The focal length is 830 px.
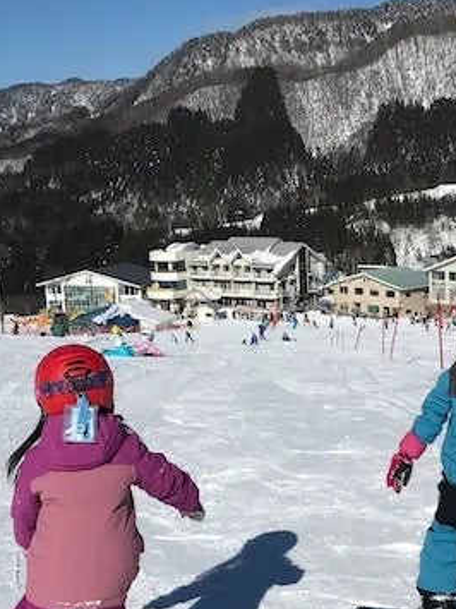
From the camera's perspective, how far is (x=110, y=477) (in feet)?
10.1

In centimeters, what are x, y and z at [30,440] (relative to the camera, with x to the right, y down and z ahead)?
(-75, 52, 322)

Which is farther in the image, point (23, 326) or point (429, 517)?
point (23, 326)

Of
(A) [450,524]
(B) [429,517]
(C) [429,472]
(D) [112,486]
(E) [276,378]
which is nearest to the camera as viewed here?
(D) [112,486]

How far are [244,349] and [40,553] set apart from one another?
55.0ft

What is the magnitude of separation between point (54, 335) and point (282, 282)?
4466cm

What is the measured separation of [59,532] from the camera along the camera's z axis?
3.05 metres

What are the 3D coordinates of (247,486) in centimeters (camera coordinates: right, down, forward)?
(18, 160, 720)

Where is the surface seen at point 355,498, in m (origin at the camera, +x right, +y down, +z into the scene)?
(1.05, 1.60, 6.70)

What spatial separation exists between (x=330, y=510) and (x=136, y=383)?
7964mm

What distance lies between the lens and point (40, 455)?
309 cm

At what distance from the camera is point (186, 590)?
15.7 feet

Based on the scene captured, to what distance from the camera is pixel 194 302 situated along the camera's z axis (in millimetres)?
74690

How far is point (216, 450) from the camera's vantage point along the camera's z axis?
8753 mm

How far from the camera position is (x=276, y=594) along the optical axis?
462cm

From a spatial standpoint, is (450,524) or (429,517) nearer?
(450,524)

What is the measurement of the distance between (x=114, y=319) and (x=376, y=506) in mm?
41602

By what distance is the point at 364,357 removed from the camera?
710 inches

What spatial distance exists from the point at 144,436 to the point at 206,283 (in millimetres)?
66157

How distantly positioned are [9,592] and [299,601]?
169cm

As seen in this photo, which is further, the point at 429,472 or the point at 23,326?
the point at 23,326

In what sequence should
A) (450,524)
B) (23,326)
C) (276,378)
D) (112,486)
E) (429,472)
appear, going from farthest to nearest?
(23,326), (276,378), (429,472), (450,524), (112,486)

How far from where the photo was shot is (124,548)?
3121 millimetres
